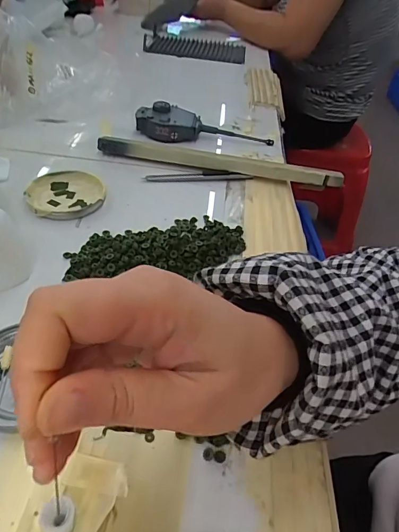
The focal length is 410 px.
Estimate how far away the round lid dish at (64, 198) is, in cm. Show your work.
Edge pixels: (24, 194), (105, 194)
Physical span ~ 8.7 cm
Span in pixels = 105 - 24 = 81 px
Depth = focal length * physical span / span in pixels = 410 * 8.7 / 81 = 44.0 cm
